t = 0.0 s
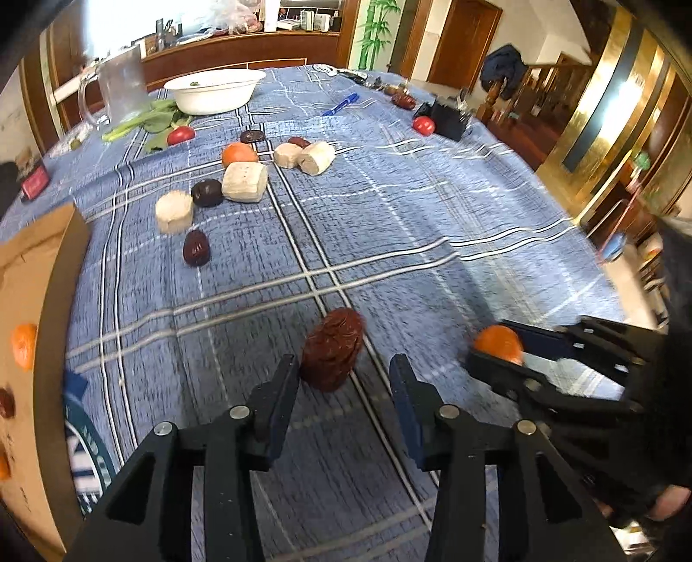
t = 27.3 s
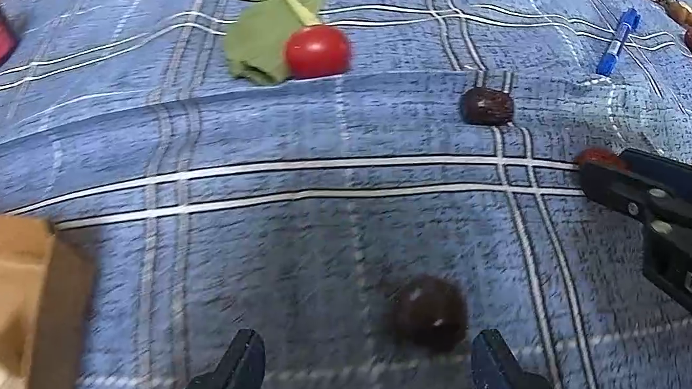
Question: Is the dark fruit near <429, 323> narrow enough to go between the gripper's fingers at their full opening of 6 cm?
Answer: yep

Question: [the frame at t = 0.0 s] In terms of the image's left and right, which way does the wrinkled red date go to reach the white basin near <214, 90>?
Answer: left

